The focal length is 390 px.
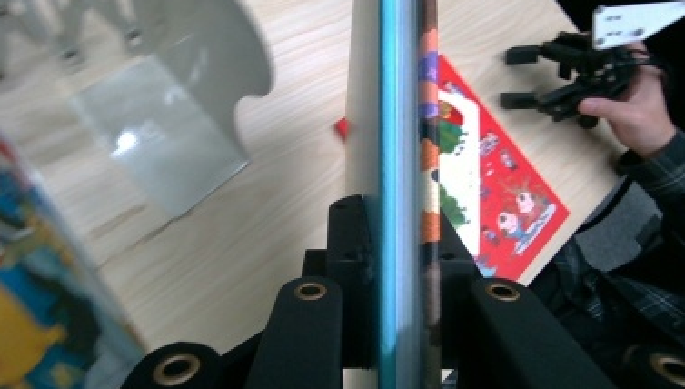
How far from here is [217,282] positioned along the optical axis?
0.329 m

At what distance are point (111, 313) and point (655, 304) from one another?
0.568 m

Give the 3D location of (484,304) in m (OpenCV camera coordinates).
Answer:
(0.025, 0.020, 0.069)

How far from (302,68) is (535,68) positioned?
0.329 meters

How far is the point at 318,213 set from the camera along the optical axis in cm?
37.5

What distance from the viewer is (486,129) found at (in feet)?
1.504

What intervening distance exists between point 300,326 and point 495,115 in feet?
1.569

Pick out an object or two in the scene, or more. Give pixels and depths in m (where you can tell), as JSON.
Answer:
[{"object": "book", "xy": [398, 166], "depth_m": 0.069}, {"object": "clear bookstand", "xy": [180, 120]}]

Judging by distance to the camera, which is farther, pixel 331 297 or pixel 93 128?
pixel 93 128

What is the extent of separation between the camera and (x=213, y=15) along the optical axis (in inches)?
9.49

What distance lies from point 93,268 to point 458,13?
50.5 centimetres

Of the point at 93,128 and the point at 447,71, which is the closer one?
the point at 93,128

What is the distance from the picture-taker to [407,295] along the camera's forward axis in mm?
67

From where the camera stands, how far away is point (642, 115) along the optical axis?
43.3 centimetres

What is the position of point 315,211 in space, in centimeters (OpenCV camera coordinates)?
(-2.6, 1.7, 37.4)

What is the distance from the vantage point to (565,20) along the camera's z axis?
588mm

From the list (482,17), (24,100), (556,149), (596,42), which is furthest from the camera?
(482,17)

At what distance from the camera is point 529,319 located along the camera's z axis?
0.213 ft
